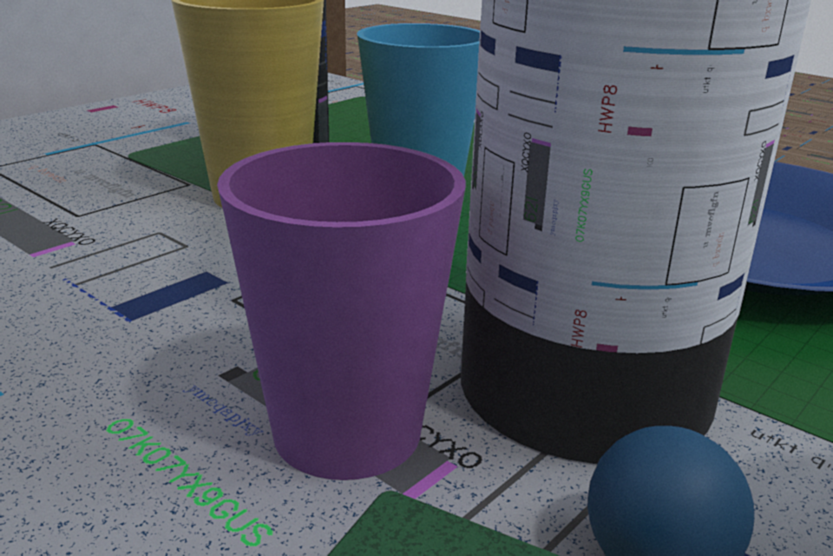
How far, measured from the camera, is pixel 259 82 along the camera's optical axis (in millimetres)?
383

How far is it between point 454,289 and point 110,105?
0.374 metres

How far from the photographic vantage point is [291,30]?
0.378 metres

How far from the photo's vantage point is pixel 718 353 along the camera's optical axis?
24.4 centimetres

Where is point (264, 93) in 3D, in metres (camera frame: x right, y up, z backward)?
(-0.072, 0.088, -0.386)

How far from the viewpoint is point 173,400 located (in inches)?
10.72

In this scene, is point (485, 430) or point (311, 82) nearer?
point (485, 430)

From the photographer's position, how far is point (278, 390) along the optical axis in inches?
8.98

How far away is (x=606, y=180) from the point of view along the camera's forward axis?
20.8 cm

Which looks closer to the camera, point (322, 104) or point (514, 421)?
point (514, 421)

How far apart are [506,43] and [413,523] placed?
4.88 inches

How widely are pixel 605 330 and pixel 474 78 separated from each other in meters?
0.227

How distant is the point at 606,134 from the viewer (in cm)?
20.3

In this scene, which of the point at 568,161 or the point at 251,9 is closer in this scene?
the point at 568,161

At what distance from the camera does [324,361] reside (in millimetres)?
215

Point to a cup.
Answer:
[250, 75]

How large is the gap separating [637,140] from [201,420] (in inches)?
6.31

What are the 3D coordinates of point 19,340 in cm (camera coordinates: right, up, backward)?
(-14.9, -2.3, -30.4)
